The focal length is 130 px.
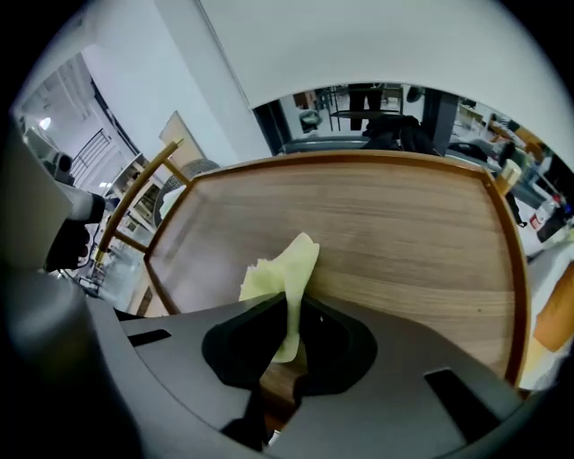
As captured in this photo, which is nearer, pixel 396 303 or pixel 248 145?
pixel 396 303

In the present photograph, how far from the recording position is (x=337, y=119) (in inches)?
48.62

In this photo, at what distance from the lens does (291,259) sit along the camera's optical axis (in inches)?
4.85

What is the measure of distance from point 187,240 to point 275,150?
0.858 m

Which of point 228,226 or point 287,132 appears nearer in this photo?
point 228,226

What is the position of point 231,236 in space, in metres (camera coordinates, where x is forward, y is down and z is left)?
(0.180, 0.010, 0.086)

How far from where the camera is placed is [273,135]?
80.5cm

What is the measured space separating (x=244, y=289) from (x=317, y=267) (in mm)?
75

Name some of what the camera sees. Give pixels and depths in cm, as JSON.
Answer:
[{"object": "cloth", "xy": [286, 264], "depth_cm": 11.8}]

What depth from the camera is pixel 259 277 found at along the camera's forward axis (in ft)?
0.408

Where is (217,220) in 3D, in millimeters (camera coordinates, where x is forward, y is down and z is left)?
(213, -16, 129)

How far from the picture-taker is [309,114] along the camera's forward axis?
3.732 feet

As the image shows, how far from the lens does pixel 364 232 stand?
119 millimetres

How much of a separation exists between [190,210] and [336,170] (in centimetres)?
32.4

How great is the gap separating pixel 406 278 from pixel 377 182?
109 mm

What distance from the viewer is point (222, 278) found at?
0.149m

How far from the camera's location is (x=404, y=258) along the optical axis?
0.094 meters
